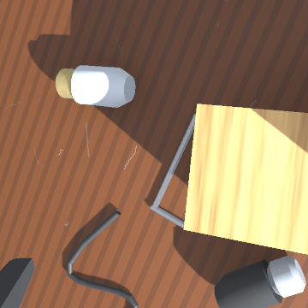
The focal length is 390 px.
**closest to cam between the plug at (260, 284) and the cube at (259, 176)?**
The cube

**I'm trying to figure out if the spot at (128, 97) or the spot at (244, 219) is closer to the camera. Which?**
The spot at (244, 219)

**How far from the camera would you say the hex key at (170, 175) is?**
8 in

